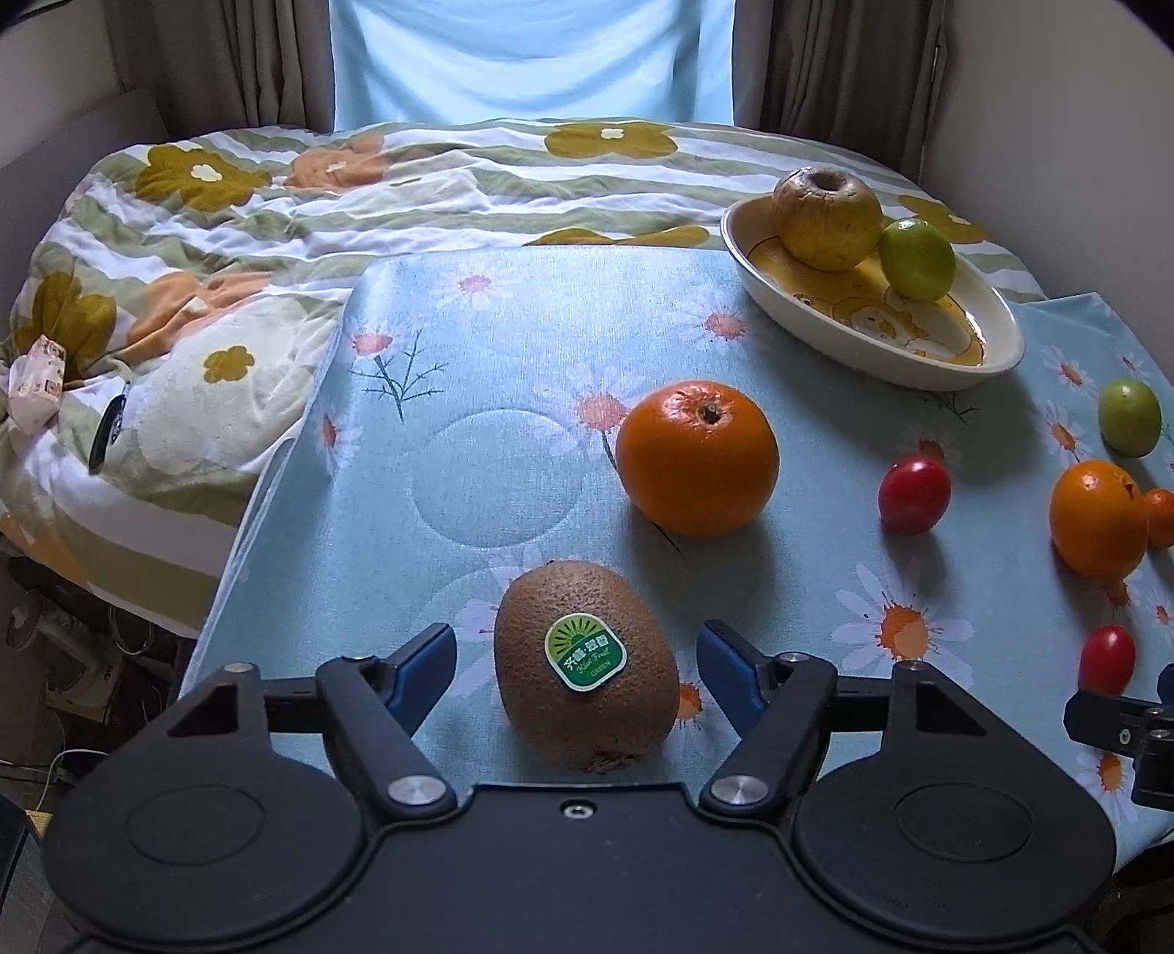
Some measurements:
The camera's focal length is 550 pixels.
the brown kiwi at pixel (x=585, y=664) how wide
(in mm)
~46 mm.

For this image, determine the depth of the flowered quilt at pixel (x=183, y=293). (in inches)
~25.2 in.

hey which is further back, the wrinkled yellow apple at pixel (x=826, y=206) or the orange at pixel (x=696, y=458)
The wrinkled yellow apple.

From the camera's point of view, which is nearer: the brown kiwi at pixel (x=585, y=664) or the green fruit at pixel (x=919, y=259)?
The brown kiwi.

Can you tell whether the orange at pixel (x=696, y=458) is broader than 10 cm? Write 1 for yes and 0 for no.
0

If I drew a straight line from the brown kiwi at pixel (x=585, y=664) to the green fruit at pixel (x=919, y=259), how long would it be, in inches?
~12.0 in.

